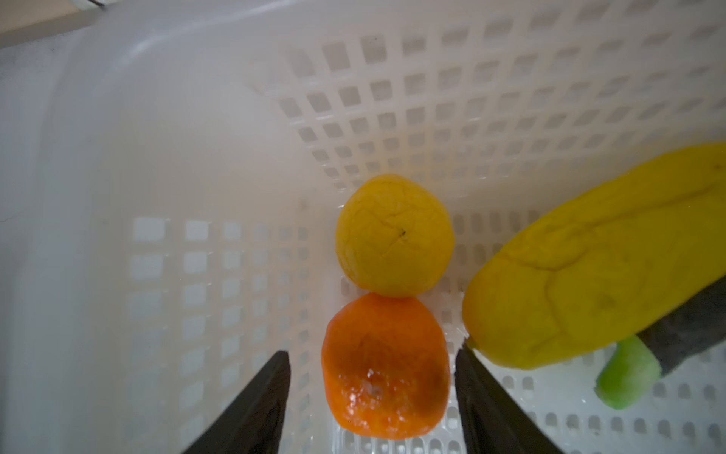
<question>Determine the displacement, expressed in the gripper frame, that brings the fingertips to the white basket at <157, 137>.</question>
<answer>6.3 centimeters to the left, then 7.4 centimeters up, then 1.7 centimeters forward</answer>
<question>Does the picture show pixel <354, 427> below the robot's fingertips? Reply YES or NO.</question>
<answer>YES</answer>
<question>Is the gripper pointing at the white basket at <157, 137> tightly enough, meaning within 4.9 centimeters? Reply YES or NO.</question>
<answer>NO</answer>
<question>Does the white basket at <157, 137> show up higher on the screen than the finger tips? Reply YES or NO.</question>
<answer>YES</answer>
